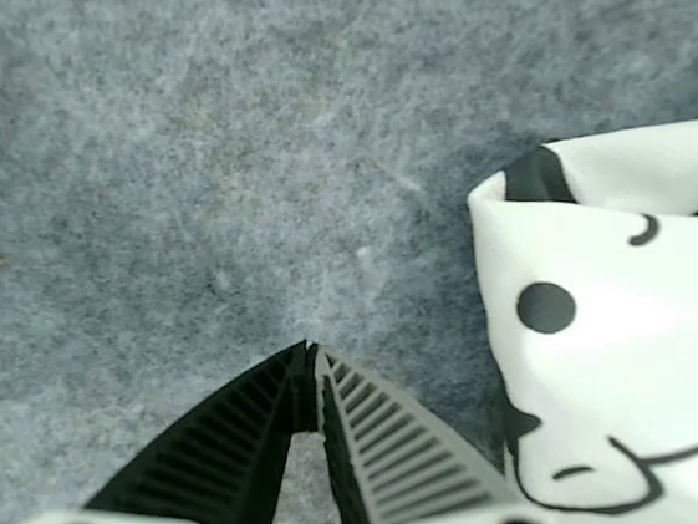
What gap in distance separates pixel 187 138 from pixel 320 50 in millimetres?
35

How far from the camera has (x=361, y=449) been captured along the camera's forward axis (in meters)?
0.092

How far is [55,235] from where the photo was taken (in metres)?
0.131

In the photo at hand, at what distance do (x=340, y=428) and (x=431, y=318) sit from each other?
45 millimetres

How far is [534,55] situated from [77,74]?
0.323 feet

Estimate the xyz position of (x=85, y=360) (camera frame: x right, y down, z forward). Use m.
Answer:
(-0.065, 0.024, 0.138)

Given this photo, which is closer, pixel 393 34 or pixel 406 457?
pixel 406 457

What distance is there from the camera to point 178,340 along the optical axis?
13.8 centimetres

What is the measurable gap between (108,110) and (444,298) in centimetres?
8.7

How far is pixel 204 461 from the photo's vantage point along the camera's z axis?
91mm

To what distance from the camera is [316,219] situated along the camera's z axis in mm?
130

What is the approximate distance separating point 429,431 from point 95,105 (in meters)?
0.098

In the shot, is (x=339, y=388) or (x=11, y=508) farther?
(x=11, y=508)

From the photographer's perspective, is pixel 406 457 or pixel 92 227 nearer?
pixel 406 457

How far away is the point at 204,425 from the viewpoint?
98 millimetres

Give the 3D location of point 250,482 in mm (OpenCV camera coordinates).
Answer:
(-16, 35, 88)

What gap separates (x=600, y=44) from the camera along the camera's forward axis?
0.123 m

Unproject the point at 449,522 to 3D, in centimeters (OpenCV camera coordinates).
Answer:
(1.3, 3.5, 7.5)

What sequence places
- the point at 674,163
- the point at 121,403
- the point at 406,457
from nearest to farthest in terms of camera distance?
the point at 406,457 < the point at 674,163 < the point at 121,403

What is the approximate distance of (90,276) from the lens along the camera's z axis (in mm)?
133

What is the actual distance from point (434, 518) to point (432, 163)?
77 mm

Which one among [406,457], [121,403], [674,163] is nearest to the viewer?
[406,457]

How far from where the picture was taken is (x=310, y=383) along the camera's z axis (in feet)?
0.393
